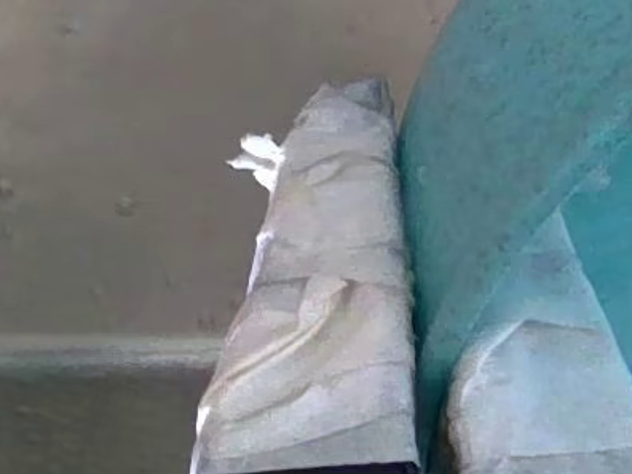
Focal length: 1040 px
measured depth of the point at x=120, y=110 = 33.6 centimetres.
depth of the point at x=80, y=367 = 35.9 centimetres.
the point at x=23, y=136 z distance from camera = 33.0 centimetres.
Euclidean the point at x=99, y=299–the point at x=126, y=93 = 7.4 centimetres.
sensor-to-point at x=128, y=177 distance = 34.9 centimetres.
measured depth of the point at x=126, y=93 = 33.4 centimetres.
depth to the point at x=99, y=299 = 36.0 centimetres.
